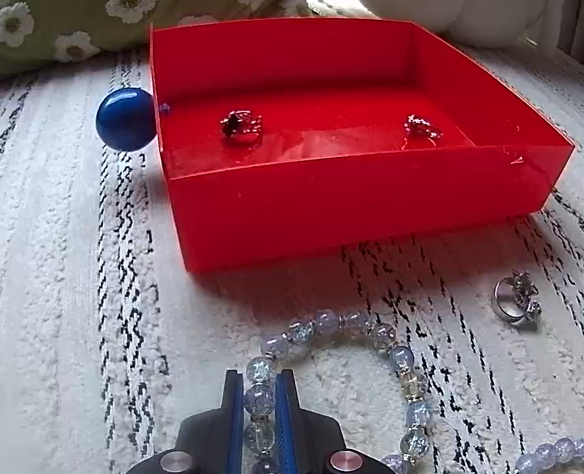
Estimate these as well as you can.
### Give me the depth of the point at (x=529, y=49). In centimetres, please.
49.6

### Estimate depth: the point at (x=223, y=310). In centimetres, please.
15.7

### camera to the point at (x=18, y=347) distance pls
In centimetres, please.
13.6

### Give me the depth of the point at (x=321, y=7). In centimetres, please.
49.0

### Measure the straight-line distance from the point at (x=321, y=7) to the point at (x=18, y=347). In centimetres, please.
52.7

### what depth is the point at (x=303, y=149) at
In centimetres, please.
23.3

### Distance between the point at (x=223, y=310) and the point at (x=392, y=70) please
In centimetres, please.
25.1

